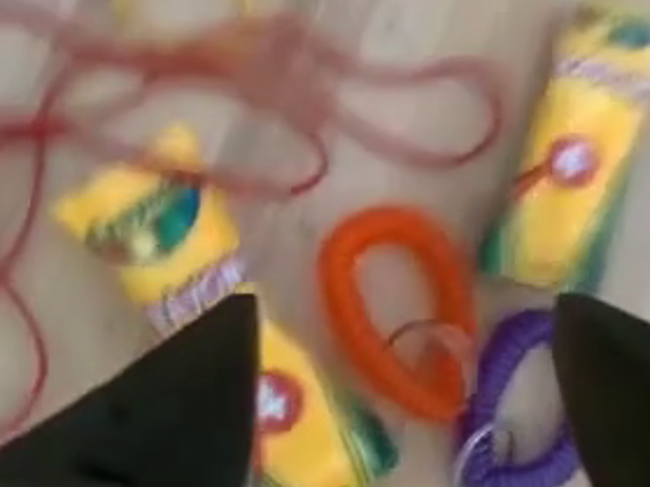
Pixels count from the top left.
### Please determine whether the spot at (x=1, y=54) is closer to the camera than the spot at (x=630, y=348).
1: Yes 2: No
2: No

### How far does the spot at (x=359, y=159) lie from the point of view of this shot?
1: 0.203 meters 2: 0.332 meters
1: 0.203 meters

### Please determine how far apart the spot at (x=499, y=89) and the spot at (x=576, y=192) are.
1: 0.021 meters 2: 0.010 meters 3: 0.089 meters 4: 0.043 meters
4: 0.043 meters

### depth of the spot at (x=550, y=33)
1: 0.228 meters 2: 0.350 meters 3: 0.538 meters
1: 0.228 meters

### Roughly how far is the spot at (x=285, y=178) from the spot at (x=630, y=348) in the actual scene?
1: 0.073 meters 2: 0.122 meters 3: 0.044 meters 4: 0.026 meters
2: 0.122 meters

